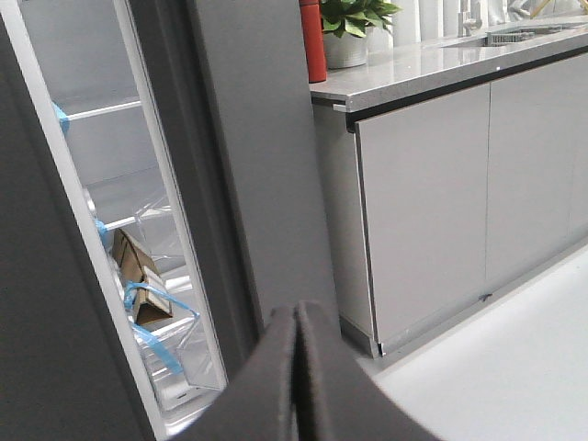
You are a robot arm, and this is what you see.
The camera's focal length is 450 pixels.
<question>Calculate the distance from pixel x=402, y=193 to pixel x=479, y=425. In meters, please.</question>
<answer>roughly 0.617 meters</answer>
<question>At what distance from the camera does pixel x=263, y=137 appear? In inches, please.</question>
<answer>Approximately 34.3 inches.</answer>
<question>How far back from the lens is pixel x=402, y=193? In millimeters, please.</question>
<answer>1266 millimeters.</answer>
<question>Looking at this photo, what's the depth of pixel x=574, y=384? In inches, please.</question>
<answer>I'd say 47.5 inches.</answer>
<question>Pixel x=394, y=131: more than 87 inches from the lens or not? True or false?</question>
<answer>False</answer>
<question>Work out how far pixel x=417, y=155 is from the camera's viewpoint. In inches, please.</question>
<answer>49.6 inches from the camera.</answer>
